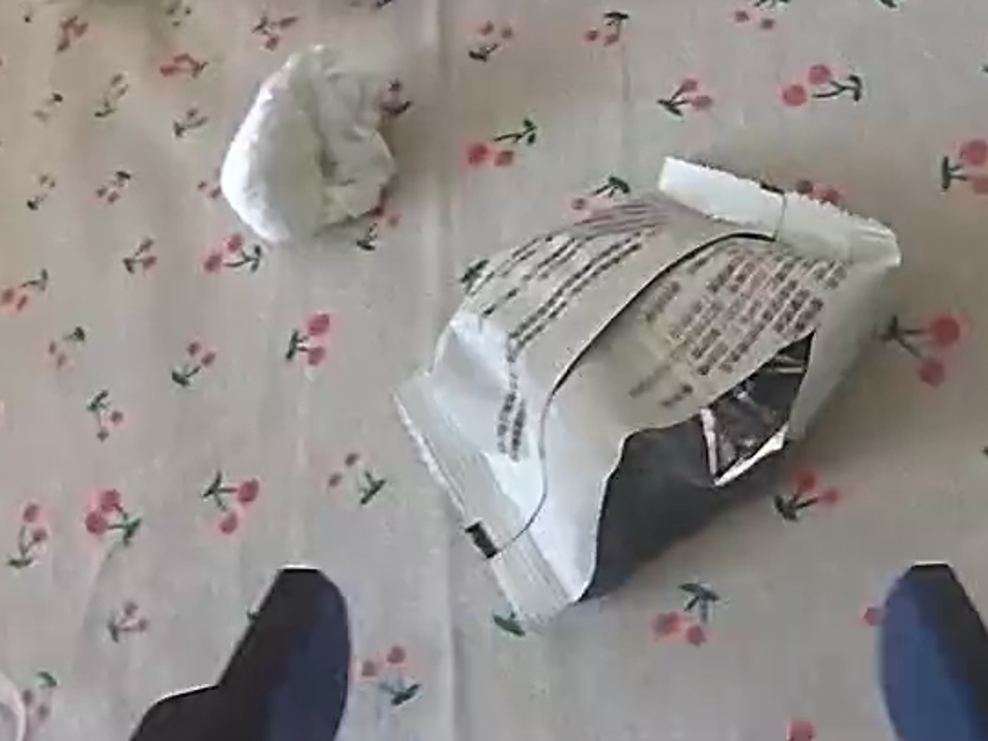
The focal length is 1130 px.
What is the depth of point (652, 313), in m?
0.20
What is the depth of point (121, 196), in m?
0.30
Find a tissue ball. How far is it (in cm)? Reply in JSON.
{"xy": [311, 161], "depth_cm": 26.1}
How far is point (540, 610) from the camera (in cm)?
20.8
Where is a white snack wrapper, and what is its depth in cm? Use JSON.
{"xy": [650, 372], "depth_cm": 19.6}
